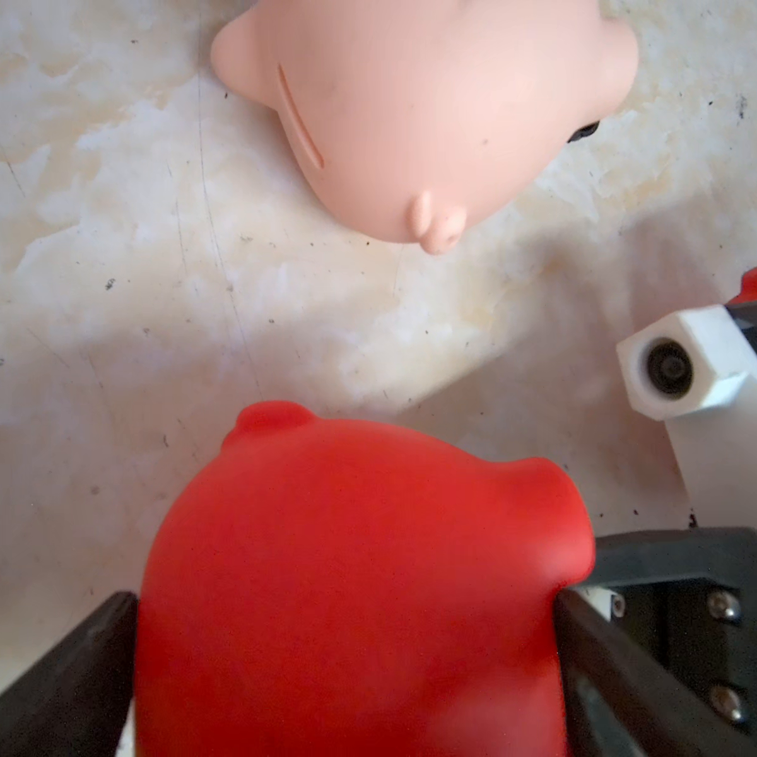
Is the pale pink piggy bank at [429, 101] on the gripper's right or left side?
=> Hmm, right.
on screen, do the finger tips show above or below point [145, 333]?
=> In the image, the finger tips are below point [145, 333].
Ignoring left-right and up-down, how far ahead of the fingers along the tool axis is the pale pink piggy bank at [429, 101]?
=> Roughly 6.6 cm.
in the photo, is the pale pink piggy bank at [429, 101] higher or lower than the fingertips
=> The pale pink piggy bank at [429, 101] is higher in the photo.
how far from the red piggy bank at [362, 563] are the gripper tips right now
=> Close to 2.7 cm.
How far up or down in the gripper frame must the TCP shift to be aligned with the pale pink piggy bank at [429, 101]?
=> Should be 9.8 cm up.
